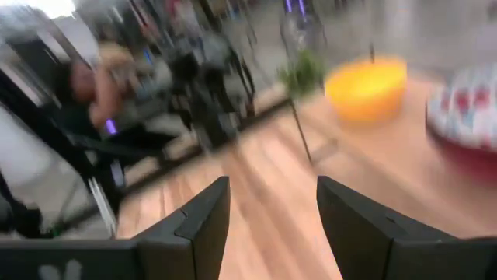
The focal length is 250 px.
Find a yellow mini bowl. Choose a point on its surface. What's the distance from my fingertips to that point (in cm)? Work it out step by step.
Where the fingertips would meet: at (273, 184), depth ~ 10.9 cm
Yellow mini bowl: at (359, 98), depth ~ 35.6 cm
Forward = object depth - fingertip depth = 35.6 - 10.9 = 24.7 cm
Right of the fingertips ~ 14.6 cm
Down from the fingertips ~ -8.0 cm
Distance = sqrt(forward**2 + right**2 + down**2) = sqrt(24.7**2 + 14.6**2 + (-8.0)**2) = 29.8 cm
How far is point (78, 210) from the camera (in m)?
0.77
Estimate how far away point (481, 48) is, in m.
2.16
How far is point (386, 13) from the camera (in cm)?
354.9
